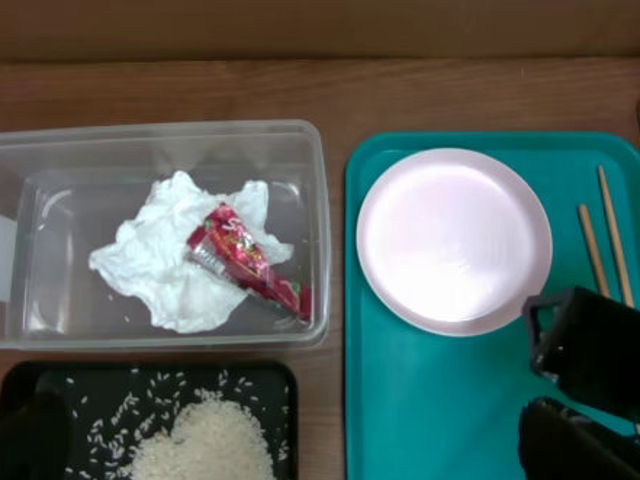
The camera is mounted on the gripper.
Would lining up on the large white plate seen at 452,221 mean heading right? yes
Looking down from my wrist, is the red wrapper seen at 227,253 off to my left? yes
Depth of the large white plate seen at 452,221 from the viewer? It's roughly 0.477 m from the lens.
Must the end effector translate rightward to align with the teal tray seen at 439,390? yes
Measured only along the gripper's pointing direction, how far away from the fingertips is the teal tray seen at 439,390? It's 0.269 m.
Looking down the gripper's axis, how far ahead of the tips is the red wrapper seen at 227,253? Estimated 0.311 m.
